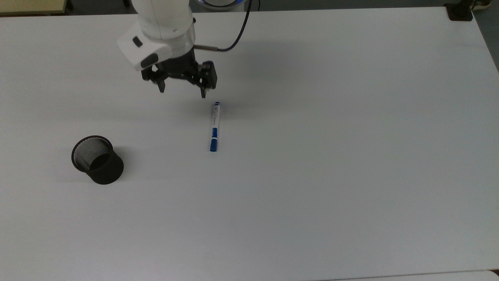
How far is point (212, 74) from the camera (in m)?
0.70
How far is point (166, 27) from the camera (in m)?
0.54
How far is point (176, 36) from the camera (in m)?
0.56
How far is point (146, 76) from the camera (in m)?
0.71
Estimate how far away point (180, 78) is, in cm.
70.8
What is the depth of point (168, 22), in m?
0.53
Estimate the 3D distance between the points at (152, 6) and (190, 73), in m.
0.20
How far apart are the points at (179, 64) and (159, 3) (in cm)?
14.8
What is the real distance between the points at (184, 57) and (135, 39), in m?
0.09
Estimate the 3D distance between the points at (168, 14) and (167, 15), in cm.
0.1
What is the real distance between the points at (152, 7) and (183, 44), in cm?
9.4
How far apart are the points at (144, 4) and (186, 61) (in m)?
0.15
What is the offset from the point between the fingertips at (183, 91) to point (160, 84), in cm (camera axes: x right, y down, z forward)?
-4.3, -1.0, -2.8
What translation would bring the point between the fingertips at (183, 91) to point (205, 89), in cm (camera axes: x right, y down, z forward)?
5.3, 0.0, -3.2
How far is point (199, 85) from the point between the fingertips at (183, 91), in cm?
6.7
